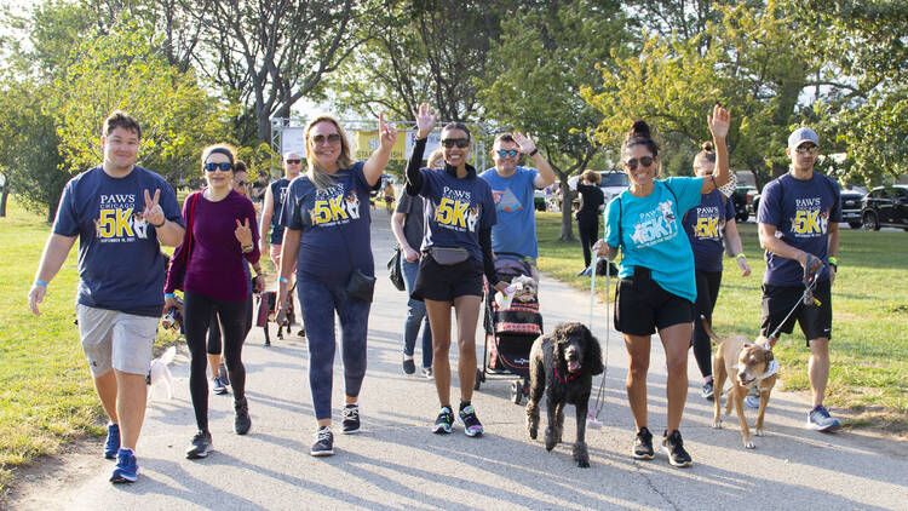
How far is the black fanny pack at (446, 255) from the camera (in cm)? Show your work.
Edges: (429, 254), (470, 256)
True span ≈ 27.9 cm
Span in the image = √((470 - 429)² + (256 - 254)²) = 41 px
Focal length ≈ 770 px
Distance from the camera = focal length · true span / span in the image = 770 · 27.9 / 41 = 524.0 cm
